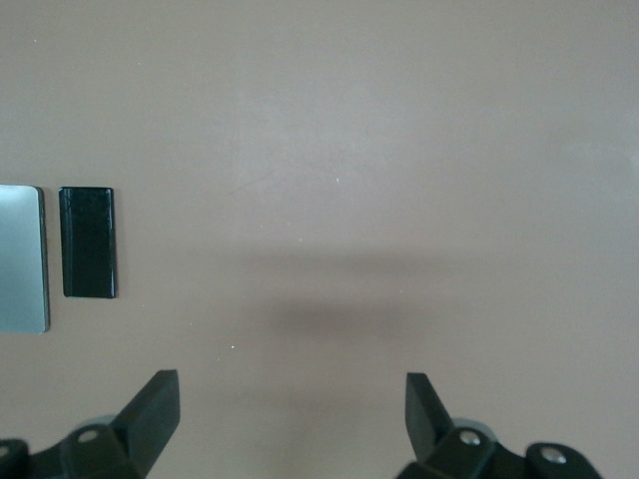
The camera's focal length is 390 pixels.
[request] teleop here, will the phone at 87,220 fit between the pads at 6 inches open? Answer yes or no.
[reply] Yes
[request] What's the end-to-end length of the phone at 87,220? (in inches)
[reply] 6.1
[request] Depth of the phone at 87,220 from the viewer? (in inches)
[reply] 21.1
